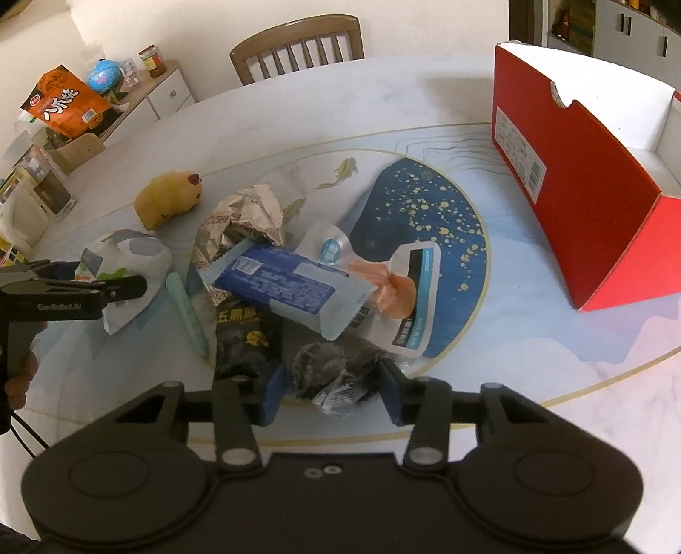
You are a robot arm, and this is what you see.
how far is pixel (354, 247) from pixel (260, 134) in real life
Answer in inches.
approximately 10 in

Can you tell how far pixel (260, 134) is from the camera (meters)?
approximately 0.37 m

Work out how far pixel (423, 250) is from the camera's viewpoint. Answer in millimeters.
approximately 187 mm

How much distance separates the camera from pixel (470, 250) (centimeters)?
approximately 21 cm

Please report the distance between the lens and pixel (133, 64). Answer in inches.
approximately 32 in

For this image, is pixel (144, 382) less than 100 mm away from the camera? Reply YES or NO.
NO

